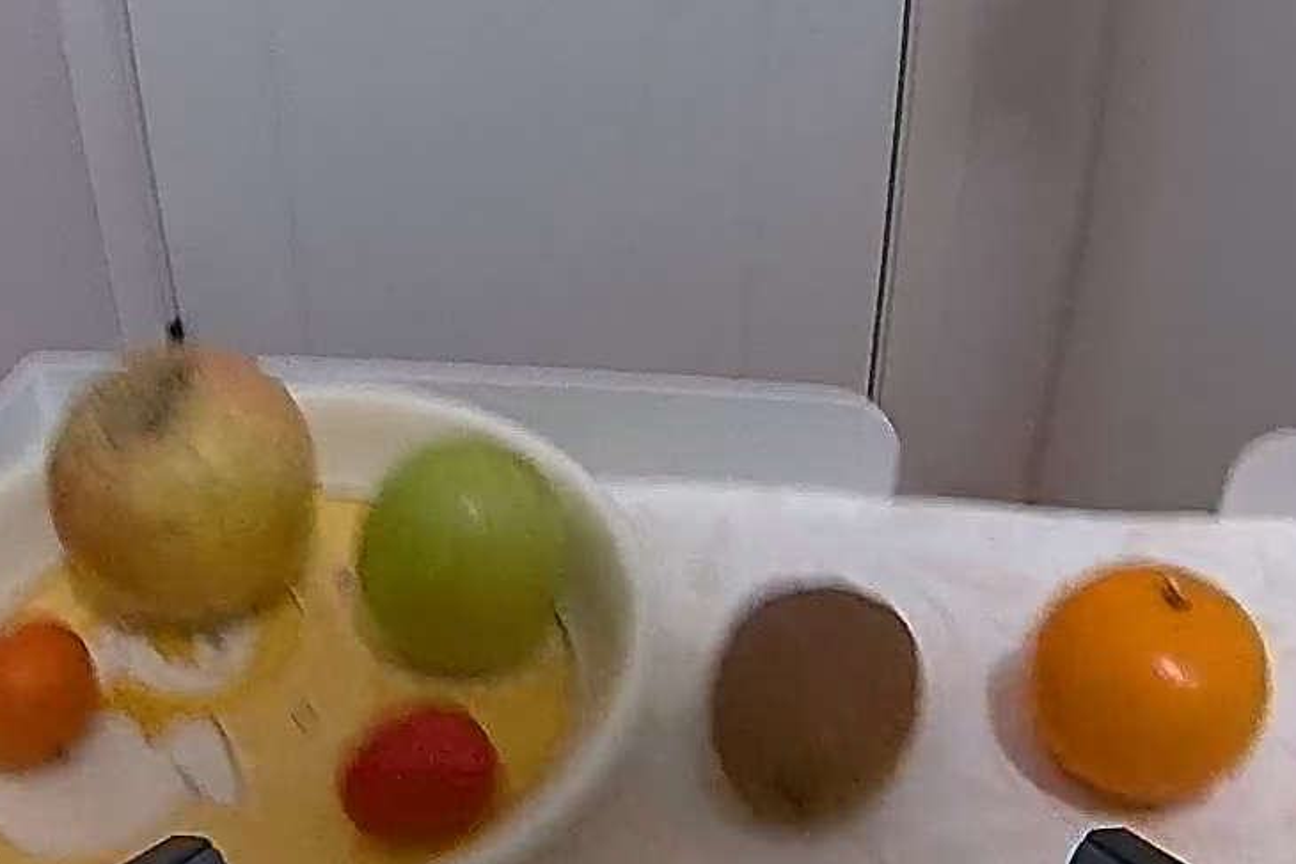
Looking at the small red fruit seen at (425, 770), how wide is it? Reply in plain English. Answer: Best guess: 1.4in.
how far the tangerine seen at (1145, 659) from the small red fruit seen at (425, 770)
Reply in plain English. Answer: roughly 6.5in
